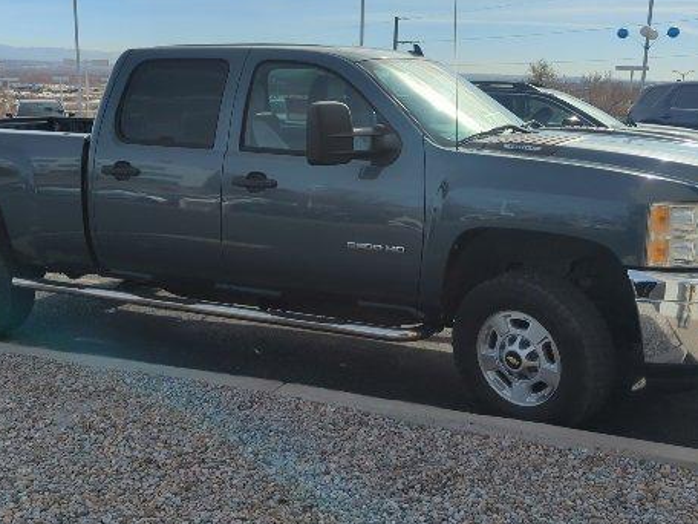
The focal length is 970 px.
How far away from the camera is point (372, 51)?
6049 mm

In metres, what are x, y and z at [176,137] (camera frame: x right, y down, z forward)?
(-1.06, -0.77, 5.98)

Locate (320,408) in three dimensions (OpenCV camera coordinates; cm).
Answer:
(-14, 74, 495)

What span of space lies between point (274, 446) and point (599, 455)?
4.74 feet

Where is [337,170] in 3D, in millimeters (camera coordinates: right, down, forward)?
(-64, -504, 5369)

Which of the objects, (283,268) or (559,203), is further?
(283,268)

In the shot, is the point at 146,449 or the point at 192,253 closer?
the point at 146,449

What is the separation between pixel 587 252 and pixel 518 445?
1.05 meters

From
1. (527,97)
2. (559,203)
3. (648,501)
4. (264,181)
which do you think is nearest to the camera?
(648,501)

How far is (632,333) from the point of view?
495 cm

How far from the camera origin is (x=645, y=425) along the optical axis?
5273mm

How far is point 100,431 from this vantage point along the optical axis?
4.67 m

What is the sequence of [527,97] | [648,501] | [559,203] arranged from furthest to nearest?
[527,97] → [559,203] → [648,501]

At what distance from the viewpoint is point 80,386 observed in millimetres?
5350

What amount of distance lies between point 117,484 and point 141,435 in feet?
1.77

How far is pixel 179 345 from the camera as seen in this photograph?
696cm

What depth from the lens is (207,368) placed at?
6373 millimetres

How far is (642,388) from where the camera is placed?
5714 mm

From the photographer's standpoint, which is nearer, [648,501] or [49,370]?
[648,501]

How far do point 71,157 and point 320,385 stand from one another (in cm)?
217

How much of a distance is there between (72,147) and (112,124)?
1.03ft

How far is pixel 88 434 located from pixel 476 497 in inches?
74.4

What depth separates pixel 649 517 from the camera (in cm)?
376
